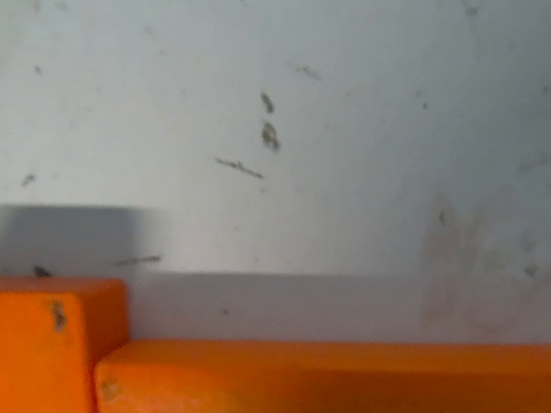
> Looking at this photo, what's the depth of the spot at pixel (191, 100)?
92 millimeters
> distance camera the spot at pixel (483, 127)
82 millimeters
> distance camera the spot at pixel (321, 68)
87 millimeters
> depth from camera for the spot at pixel (36, 219)
98 millimeters
> What's the camera depth reading for the spot at pixel (174, 111)?
93 millimeters
